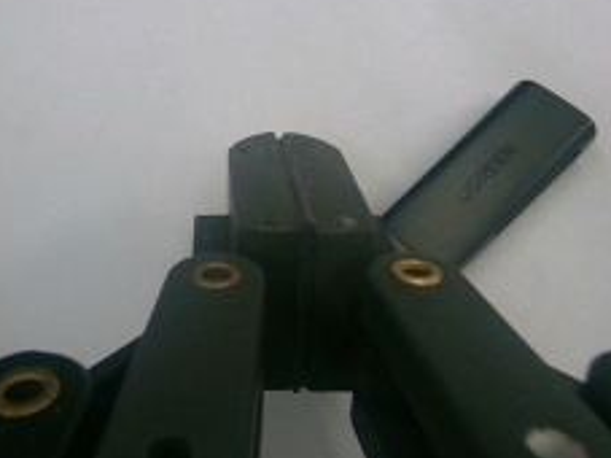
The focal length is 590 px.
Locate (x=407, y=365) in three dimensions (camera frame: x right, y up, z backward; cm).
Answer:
(1.0, -1.4, -6.4)

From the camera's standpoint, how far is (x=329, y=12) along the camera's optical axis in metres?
0.139

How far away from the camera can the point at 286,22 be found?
137 millimetres

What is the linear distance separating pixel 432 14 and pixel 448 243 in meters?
0.063

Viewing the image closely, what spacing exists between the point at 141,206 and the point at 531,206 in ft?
0.253

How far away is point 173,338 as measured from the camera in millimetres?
61

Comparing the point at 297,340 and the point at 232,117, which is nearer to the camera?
the point at 297,340

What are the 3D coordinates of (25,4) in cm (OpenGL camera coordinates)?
(-7.2, 5.8, -14.0)

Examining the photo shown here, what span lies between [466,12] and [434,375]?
0.106 metres

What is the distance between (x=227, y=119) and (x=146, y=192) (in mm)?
24

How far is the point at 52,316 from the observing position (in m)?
0.108

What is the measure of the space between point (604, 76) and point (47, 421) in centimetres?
12.9

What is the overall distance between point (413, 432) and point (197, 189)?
69mm

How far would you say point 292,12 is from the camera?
0.139 m

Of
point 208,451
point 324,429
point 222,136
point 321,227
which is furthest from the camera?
point 222,136

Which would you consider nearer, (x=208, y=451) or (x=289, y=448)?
(x=208, y=451)

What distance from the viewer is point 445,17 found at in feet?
0.454

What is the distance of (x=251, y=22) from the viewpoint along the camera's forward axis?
137 millimetres

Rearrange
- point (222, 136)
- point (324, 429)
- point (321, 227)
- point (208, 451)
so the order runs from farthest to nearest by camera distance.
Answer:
point (222, 136), point (324, 429), point (321, 227), point (208, 451)

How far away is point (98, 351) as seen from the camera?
0.105 metres

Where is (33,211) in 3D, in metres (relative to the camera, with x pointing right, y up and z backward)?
(-0.057, 0.004, -0.117)

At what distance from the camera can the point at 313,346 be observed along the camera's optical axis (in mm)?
83
